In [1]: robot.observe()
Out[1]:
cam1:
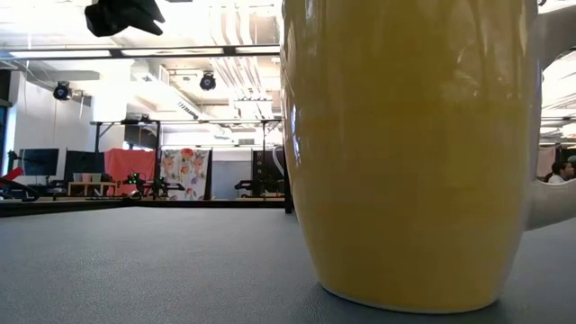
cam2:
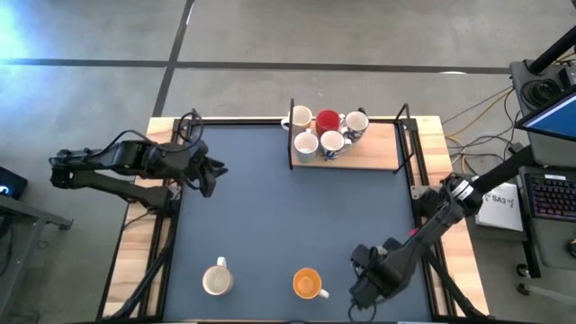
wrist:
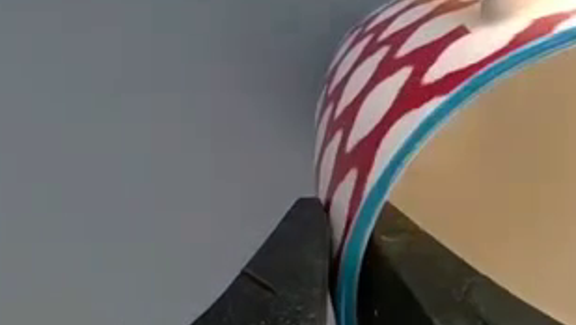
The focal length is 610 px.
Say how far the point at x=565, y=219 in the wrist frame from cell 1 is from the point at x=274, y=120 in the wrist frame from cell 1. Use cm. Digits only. 12.1
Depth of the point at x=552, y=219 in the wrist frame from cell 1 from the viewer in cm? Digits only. 11.7
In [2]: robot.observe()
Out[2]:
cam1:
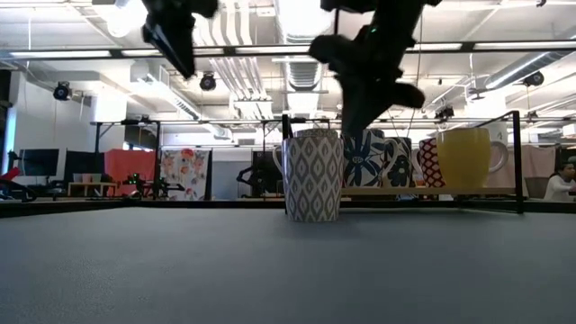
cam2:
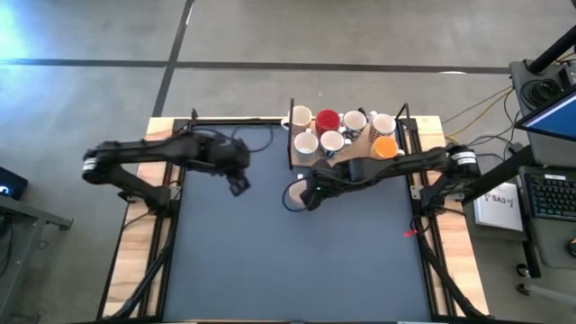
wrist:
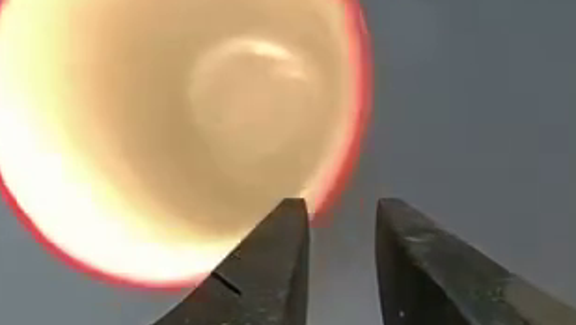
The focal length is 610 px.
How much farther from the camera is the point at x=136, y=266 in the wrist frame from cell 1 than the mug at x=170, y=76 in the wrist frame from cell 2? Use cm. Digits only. 6.5
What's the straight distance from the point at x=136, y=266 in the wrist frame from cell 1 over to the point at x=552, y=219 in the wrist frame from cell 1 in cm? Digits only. 16.8
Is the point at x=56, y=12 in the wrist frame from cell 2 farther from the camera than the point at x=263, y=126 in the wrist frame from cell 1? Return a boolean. False
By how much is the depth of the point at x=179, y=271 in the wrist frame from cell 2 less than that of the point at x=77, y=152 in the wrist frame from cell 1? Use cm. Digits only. 7.5
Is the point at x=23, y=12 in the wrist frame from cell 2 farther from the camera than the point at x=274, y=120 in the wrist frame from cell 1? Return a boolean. False
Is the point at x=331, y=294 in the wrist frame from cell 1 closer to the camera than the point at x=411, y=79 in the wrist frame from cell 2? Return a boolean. True
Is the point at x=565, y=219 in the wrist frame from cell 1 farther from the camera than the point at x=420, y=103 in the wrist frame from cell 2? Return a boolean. False
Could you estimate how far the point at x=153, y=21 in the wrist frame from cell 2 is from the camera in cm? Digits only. 16.0
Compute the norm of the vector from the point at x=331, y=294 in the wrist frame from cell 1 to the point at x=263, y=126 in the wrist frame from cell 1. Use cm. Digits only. 13.5
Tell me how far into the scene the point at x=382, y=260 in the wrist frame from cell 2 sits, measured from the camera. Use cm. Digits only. 9.9
